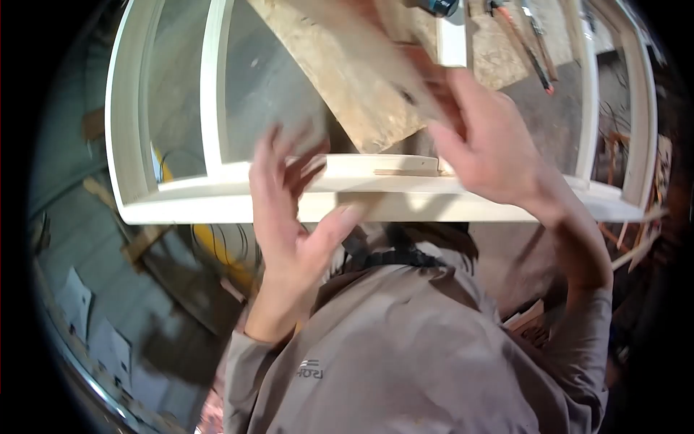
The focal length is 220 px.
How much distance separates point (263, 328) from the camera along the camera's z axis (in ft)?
0.818

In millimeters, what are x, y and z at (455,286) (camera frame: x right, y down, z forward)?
(138, 103, 330)

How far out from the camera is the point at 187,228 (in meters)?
1.288

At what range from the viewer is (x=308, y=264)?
0.568 feet

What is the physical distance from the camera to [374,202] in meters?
0.300

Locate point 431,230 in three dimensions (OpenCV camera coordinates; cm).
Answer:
(13.2, 1.8, 46.4)

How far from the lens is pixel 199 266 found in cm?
137.4

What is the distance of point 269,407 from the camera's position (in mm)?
177

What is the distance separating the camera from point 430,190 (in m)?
0.308

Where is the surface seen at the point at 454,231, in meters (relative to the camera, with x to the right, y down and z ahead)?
(0.207, 0.021, 0.515)

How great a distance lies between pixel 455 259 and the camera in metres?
0.414

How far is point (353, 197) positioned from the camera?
29.9 centimetres
